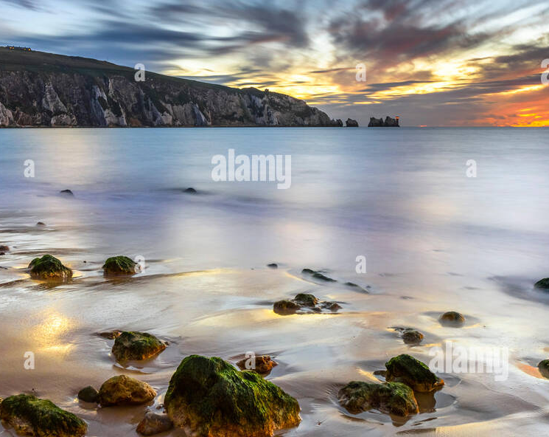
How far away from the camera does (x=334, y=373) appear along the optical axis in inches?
201

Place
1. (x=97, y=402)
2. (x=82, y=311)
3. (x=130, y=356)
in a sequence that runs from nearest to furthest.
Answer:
(x=97, y=402), (x=130, y=356), (x=82, y=311)

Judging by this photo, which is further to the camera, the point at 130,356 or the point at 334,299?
the point at 334,299

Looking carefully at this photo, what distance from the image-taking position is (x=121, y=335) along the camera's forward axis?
17.6ft

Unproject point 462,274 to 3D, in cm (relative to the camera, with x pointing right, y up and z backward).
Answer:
(386, -116, -1058)

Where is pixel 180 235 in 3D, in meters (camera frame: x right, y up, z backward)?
(-2.57, -0.45, -13.62)

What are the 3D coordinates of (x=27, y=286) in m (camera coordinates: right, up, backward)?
(-3.64, -0.99, -7.25)

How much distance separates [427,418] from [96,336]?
3610 millimetres

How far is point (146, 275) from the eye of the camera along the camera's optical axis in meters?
8.68

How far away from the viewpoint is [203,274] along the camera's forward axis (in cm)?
909

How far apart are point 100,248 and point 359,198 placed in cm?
1527

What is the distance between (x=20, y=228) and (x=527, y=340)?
11712 mm

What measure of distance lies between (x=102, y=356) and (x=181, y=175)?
1118 inches

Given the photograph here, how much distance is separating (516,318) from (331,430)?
15.9 ft

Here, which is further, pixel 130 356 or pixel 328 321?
pixel 328 321

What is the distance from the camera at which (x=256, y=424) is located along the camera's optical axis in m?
3.81

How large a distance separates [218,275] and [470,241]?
8.51 m

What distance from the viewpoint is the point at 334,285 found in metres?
8.91

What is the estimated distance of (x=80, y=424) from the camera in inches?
143

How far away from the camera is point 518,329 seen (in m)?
7.16

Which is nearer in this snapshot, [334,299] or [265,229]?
[334,299]

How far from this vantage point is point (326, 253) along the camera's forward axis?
1215 cm

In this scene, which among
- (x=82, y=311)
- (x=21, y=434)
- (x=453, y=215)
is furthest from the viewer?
(x=453, y=215)
